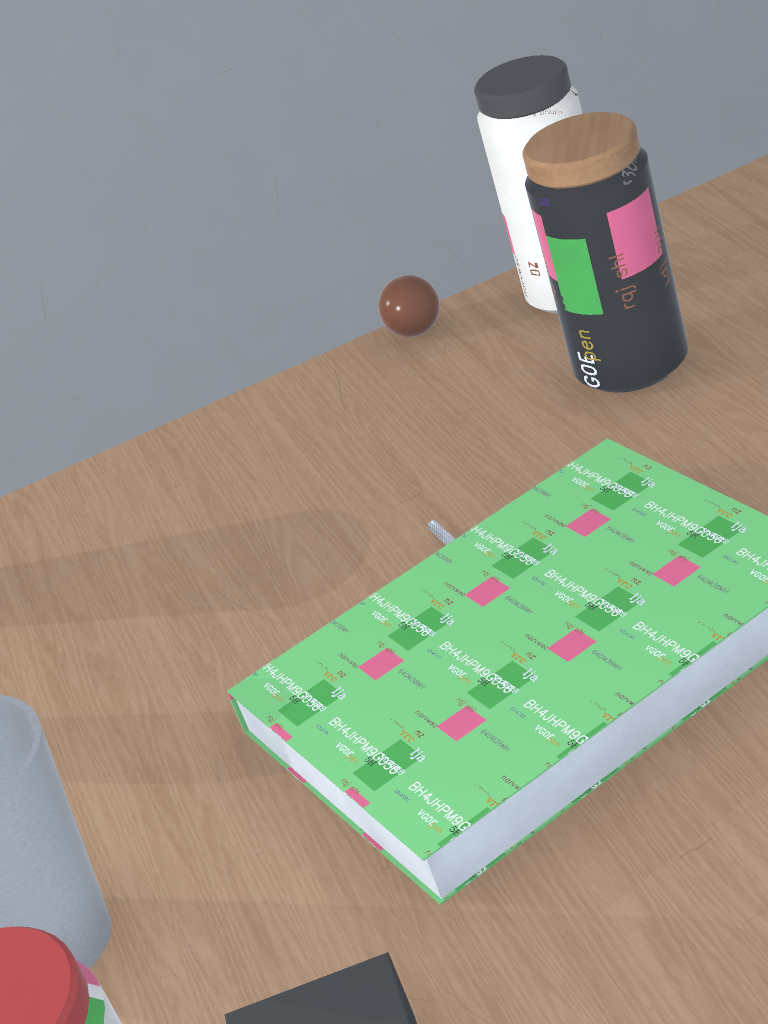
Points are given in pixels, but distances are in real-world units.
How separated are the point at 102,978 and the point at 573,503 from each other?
13.05 inches

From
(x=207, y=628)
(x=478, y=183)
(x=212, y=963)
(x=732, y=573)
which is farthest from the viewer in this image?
(x=478, y=183)

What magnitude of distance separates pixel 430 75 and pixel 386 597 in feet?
2.129

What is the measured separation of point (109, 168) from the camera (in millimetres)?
1371

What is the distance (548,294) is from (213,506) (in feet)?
0.817

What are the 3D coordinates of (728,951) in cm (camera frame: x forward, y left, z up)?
(71.0, -13.4, -17.1)

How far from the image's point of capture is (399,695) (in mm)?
844

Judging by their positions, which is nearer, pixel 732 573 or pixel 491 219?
pixel 732 573

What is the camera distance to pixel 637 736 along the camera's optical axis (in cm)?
80.7

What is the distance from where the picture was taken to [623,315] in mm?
1015

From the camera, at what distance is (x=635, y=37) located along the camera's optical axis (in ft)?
4.847

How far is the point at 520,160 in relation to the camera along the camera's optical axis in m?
1.080

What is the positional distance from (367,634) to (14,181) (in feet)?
2.013

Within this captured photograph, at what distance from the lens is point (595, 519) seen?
912 millimetres

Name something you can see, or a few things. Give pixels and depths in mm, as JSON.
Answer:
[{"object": "book", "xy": [520, 663], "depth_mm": 839}]

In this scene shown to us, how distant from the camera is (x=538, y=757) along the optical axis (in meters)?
0.785

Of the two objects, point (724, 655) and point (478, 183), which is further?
point (478, 183)

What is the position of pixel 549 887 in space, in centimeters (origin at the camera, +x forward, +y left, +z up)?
(76.2, -6.9, -15.7)
